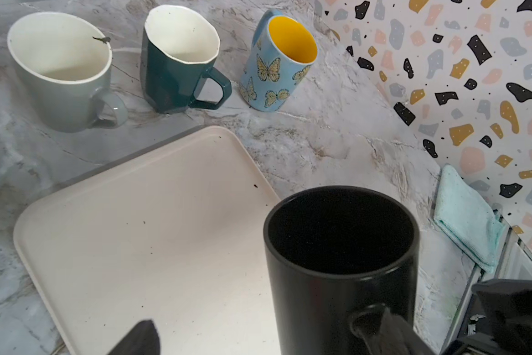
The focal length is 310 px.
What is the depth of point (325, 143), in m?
0.54
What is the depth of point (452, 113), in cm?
69.1
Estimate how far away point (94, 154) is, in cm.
35.6
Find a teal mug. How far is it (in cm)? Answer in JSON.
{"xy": [181, 40], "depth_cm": 38.8}
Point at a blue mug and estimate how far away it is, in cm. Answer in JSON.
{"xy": [281, 60], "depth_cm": 41.6}
